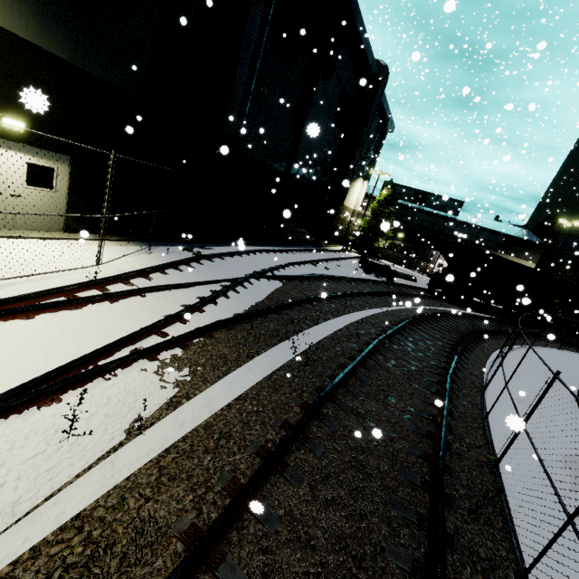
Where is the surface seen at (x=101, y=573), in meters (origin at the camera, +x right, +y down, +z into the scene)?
(-1.50, 2.27, 2.32)

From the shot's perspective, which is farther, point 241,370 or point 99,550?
point 241,370

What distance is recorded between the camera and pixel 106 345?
4617 millimetres

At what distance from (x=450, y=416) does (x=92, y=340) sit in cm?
728

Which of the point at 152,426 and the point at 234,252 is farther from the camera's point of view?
the point at 234,252

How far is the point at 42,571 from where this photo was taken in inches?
91.4

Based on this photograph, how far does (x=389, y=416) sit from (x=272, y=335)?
10.2 feet

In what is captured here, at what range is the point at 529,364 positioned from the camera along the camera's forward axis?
13.3m

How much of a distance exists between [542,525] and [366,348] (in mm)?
4360

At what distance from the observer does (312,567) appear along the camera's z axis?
9.41 ft

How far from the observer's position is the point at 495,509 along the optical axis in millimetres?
4398

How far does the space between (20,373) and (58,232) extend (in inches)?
307

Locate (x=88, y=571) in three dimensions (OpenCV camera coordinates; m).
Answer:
(-1.65, 2.31, 2.37)

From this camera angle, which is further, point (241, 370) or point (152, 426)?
point (241, 370)

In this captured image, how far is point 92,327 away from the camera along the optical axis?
5273 millimetres

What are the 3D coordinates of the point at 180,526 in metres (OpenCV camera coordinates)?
(-1.06, 2.30, 2.81)

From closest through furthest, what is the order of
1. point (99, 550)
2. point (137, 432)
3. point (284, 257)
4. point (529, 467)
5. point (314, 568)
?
point (99, 550) → point (314, 568) → point (137, 432) → point (529, 467) → point (284, 257)

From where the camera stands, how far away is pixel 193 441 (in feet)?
12.7

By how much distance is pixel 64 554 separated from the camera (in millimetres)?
2453

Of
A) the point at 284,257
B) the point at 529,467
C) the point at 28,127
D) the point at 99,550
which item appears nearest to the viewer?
the point at 99,550

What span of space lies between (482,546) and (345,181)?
520 centimetres

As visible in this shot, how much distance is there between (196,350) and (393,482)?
13.1 ft

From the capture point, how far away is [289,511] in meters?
3.31
